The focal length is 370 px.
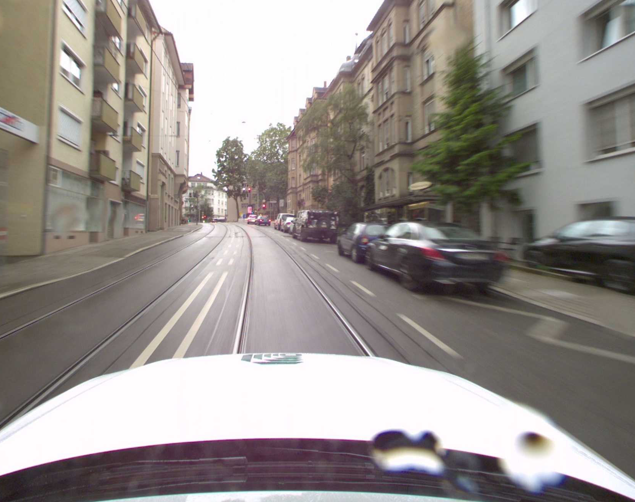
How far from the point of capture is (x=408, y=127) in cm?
2529

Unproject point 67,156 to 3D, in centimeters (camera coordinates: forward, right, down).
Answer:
(1404, -1056, -387)

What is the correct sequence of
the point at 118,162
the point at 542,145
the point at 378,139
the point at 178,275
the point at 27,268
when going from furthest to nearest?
the point at 378,139, the point at 118,162, the point at 542,145, the point at 27,268, the point at 178,275

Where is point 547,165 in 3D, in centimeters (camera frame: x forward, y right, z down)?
(1438, 808, -310)

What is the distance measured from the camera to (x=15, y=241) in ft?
39.9

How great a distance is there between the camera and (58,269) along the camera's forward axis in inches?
401

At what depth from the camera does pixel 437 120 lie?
55.5 feet

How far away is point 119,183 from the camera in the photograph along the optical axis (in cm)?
2038

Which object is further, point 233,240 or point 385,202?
point 385,202

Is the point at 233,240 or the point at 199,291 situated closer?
the point at 199,291

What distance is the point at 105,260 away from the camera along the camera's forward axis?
12395 mm

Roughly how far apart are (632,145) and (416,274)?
8.57m

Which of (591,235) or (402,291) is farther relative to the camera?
(591,235)

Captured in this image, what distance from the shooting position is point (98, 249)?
14.7 m

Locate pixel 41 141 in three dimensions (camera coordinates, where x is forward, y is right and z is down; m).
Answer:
(12.18, -10.26, -3.96)

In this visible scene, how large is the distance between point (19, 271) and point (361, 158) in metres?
30.6

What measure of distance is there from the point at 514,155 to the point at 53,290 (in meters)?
17.1

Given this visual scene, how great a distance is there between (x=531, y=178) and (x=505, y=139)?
1815 mm

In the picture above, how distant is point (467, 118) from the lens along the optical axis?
50.1ft

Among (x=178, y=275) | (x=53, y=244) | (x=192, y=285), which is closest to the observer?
(x=192, y=285)

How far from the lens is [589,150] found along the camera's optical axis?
41.9 feet

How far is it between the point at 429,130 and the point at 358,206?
1017 cm

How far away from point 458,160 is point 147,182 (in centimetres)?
2130
